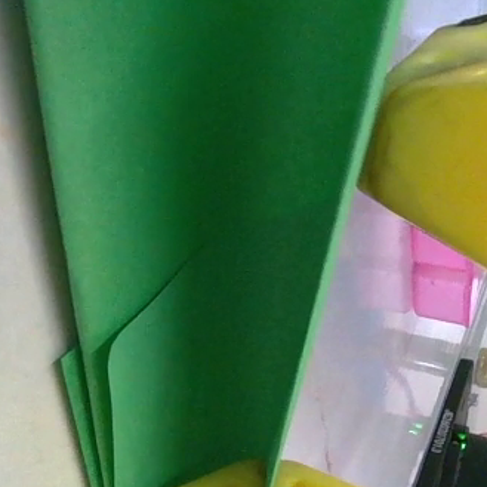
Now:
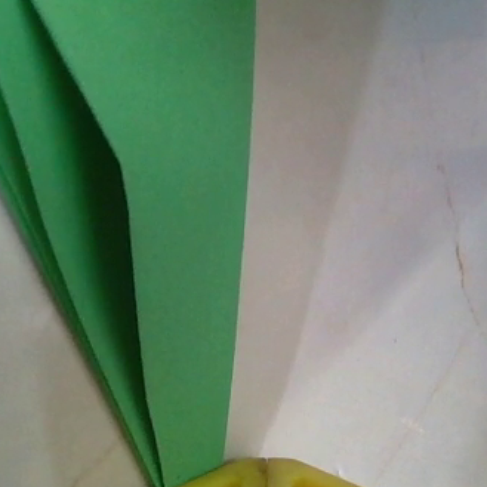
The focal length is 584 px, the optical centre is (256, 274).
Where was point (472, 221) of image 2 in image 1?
[336, 425]
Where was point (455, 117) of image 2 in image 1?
[327, 354]
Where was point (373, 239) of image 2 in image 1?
hidden
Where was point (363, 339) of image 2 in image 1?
out of view
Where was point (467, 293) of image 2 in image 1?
hidden
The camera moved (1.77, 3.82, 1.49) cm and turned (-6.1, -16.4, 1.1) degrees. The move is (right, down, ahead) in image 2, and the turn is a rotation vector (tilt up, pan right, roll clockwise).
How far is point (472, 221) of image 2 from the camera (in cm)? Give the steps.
Match in image 1: (336, 425)
Lens distortion: small
Without the rotation = (336, 425) rotated by (6.1, 16.4, -1.1) degrees = (517, 366)
Shift in y = 366 - 221 = 145 px
Pixels from centre = 366 - 274 = 92 px
Depth = (focal length · move down - pixels from centre · move ahead) / shift = (584 · 3.82 - 92 · 1.49) / 145 = (2230.88 - 137.08) / 145 = 2093.8 / 145 = 14.4 cm
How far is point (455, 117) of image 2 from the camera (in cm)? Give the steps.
Match in image 1: (327, 354)
Lens distortion: small
Without the rotation = (327, 354) rotated by (6.1, 16.4, -1.1) degrees = (508, 292)
Shift in y = 292 - 117 = 175 px
Pixels from centre = 292 - 274 = 18 px
Depth = (focal length · move down - pixels from centre · move ahead) / shift = (584 · 3.82 - 18 · 1.49) / 175 = (2230.88 - 26.82) / 175 = 2204.06 / 175 = 12.6 cm
